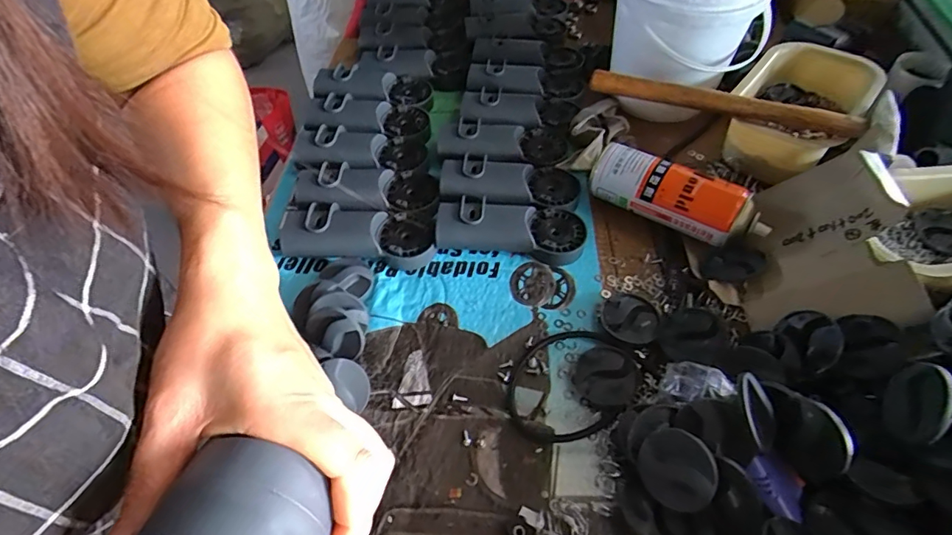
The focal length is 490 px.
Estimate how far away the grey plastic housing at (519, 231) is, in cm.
54.5
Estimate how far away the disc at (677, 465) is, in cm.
36.3
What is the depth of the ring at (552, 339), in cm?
45.0
